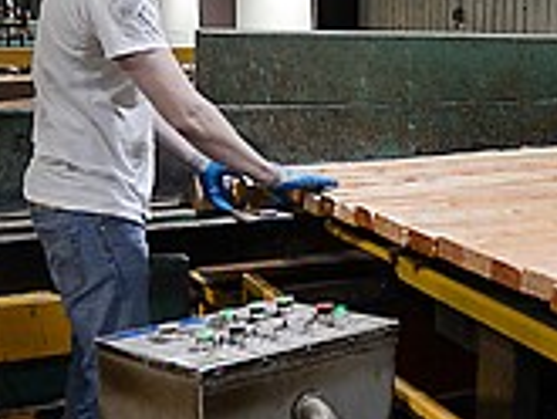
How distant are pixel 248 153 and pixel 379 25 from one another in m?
10.7

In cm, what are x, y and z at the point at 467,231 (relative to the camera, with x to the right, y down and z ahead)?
(38, 4, 197)

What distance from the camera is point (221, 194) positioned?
2.84 m

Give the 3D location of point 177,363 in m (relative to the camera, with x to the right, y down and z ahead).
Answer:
(-0.17, 0.27, 1.84)

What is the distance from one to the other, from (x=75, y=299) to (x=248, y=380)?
2.67 feet

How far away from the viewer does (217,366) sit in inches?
71.5

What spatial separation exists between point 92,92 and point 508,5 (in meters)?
8.69

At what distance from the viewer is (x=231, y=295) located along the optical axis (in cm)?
309

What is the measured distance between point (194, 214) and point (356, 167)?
1.96 feet

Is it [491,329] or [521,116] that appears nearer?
[491,329]

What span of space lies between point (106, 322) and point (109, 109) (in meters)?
0.50

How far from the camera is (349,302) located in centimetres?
301

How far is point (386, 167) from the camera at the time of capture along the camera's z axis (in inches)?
113

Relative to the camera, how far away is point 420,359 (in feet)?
10.3

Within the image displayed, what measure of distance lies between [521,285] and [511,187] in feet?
2.87

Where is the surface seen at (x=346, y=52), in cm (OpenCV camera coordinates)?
(24, -53, 346)

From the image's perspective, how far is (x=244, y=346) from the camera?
192 centimetres

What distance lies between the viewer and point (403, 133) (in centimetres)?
357

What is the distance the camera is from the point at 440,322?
221cm
